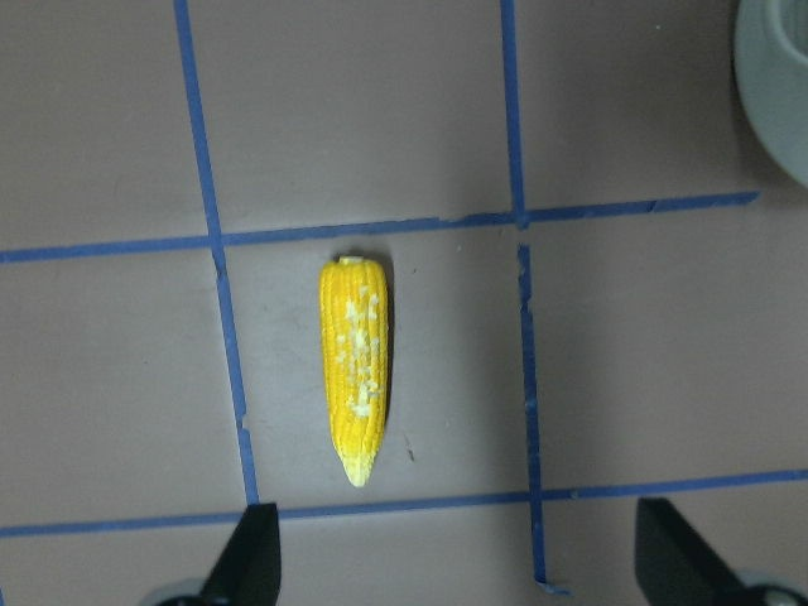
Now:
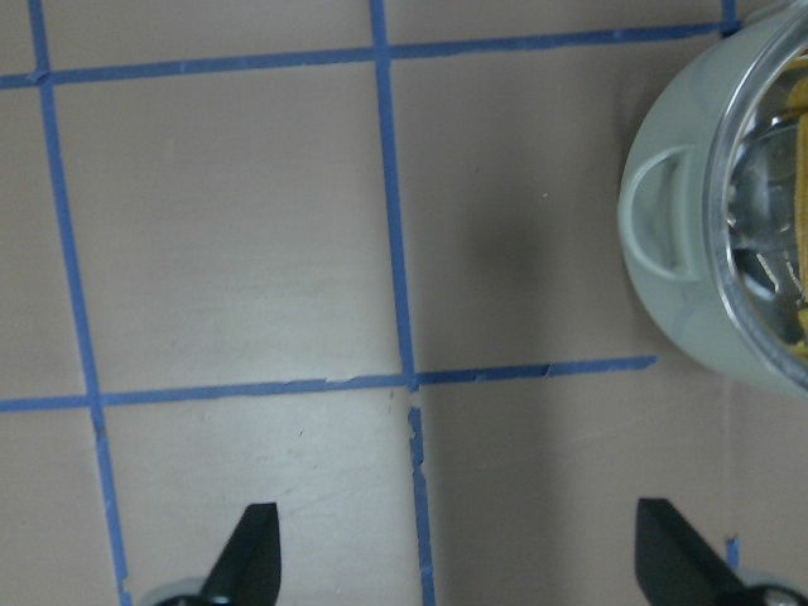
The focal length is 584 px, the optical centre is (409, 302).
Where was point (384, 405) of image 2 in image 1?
[494, 243]
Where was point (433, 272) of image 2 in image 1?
[547, 107]
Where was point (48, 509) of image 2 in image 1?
[171, 348]
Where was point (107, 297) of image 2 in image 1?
[228, 137]
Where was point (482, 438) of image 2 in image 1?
[588, 274]
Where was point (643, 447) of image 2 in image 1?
[741, 281]
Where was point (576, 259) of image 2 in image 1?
[687, 93]
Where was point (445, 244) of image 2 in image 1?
[559, 79]
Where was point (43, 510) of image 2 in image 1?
[167, 349]
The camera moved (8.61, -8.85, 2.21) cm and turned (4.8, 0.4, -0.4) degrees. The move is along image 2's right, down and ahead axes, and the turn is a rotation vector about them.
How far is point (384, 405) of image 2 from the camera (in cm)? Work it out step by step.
Match in image 1: (494, 243)
Lens distortion: small
With the camera's turn undone = (494, 243) rotated by (-4.8, -0.4, 0.4) degrees = (490, 293)
Disparity in y = 293 - 405 = -112 px
Pixels from centre = 293 - 302 = -9 px
Depth = (focal length × move down - pixels from centre × move ahead) / disparity = (584 × (-8.85) - (-9) × 2.21) / (-112) = (-5168.4 - (-19.89)) / (-112) = -5148.51 / (-112) = 46.0 cm
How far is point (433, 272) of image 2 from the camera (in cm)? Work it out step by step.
Match in image 1: (547, 107)
Lens distortion: small
With the camera's turn undone = (547, 107) rotated by (-4.8, -0.4, 0.4) degrees = (541, 161)
Disparity in y = 161 - 272 = -111 px
Pixels from centre = 161 - 302 = -141 px
Depth = (focal length × move down - pixels from centre × move ahead) / disparity = (584 × (-8.85) - (-141) × 2.21) / (-111) = (-5168.4 - (-311.61)) / (-111) = -4856.79 / (-111) = 43.8 cm
